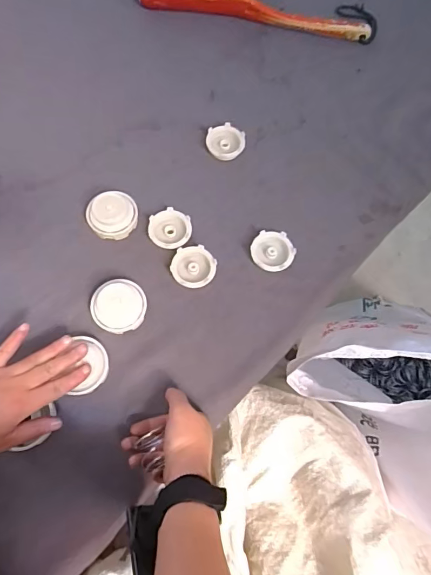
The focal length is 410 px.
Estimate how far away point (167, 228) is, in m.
0.514
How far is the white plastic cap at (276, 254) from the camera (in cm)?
51.8
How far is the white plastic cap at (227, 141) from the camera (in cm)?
58.1
